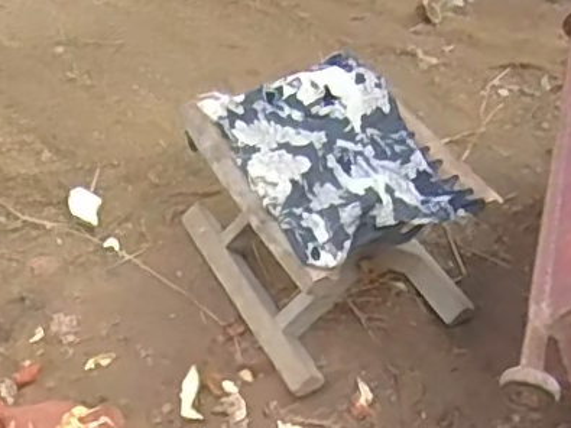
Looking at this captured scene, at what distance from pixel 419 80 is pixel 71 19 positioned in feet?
1.807

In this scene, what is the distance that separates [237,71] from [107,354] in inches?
19.95

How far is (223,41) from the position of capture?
1.234 metres

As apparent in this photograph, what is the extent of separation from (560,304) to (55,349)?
52.4 centimetres

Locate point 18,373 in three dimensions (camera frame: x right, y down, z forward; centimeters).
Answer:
(-27.5, 16.4, 82.0)

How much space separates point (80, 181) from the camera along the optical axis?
1.009 meters

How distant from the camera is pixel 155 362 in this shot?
2.816 feet

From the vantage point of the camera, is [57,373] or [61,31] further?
[61,31]

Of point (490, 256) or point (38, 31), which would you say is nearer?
point (490, 256)

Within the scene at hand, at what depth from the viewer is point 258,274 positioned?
0.911 m

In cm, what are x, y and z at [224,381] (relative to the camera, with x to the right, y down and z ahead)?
(-6.3, 17.4, 84.0)

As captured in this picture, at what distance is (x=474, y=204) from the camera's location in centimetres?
73.7

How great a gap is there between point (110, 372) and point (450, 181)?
0.403m

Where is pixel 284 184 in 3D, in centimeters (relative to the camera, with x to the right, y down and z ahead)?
(-0.1, -2.7, 74.6)

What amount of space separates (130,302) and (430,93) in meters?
0.565

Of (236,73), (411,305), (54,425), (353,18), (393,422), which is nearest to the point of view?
(54,425)

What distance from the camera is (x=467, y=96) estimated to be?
1214 millimetres

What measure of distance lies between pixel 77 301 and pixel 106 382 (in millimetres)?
113

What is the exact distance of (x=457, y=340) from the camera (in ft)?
2.845

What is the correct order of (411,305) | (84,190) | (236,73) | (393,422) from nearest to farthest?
(393,422), (411,305), (84,190), (236,73)

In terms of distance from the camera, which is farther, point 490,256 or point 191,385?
point 490,256

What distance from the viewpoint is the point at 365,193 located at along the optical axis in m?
0.748

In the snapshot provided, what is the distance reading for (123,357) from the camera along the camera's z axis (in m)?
0.858
